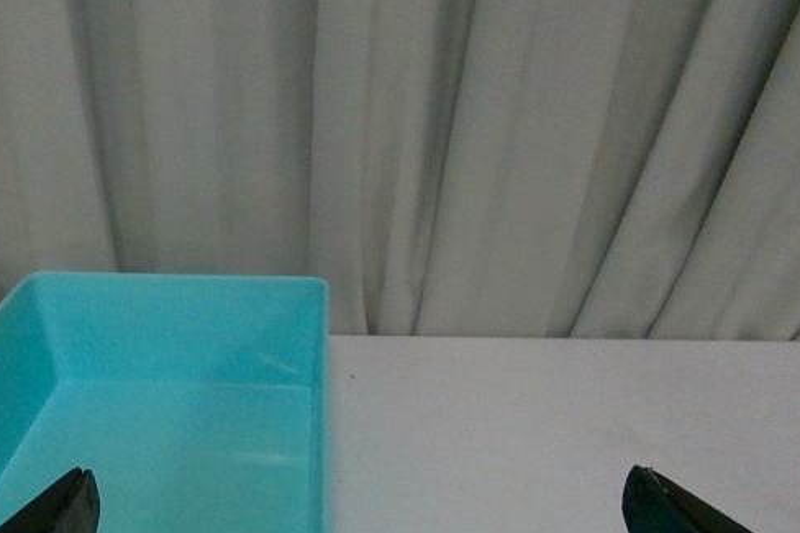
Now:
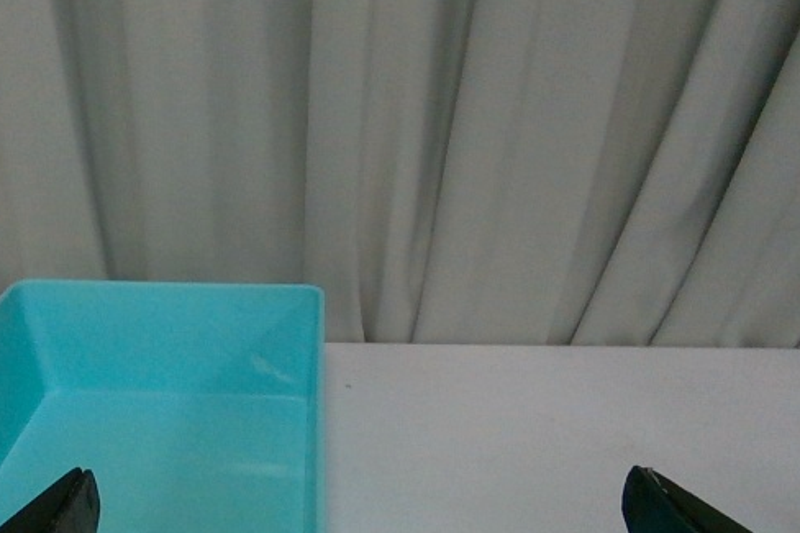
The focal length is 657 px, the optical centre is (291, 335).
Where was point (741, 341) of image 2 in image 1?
[737, 334]
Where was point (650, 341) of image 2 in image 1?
[647, 334]
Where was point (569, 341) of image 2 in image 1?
[568, 334]
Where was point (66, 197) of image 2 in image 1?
[77, 192]
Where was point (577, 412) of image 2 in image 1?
[576, 402]
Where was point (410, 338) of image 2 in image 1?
[412, 330]
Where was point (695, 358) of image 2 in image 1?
[693, 350]
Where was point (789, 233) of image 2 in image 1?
[783, 227]
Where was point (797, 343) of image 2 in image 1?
[792, 335]
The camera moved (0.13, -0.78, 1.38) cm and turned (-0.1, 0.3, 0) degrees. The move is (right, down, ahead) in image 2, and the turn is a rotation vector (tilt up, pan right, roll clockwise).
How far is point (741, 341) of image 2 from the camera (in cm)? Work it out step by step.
Same point in image 1: (737, 334)
Lens distortion: small
Corrected for the turn = (737, 334) rotated by (0.1, -0.3, 0) degrees = (732, 333)
Parallax in x = 732 - 741 = -9 px, too small to triangulate
Depth ≈ 63.2 cm
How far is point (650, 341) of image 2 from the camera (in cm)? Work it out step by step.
Same point in image 1: (647, 334)
Lens distortion: small
Corrected for the turn = (647, 334) rotated by (0.1, -0.3, 0) degrees = (643, 333)
Parallax in y = 333 - 341 = -8 px, too small to triangulate
Depth ≈ 63.7 cm
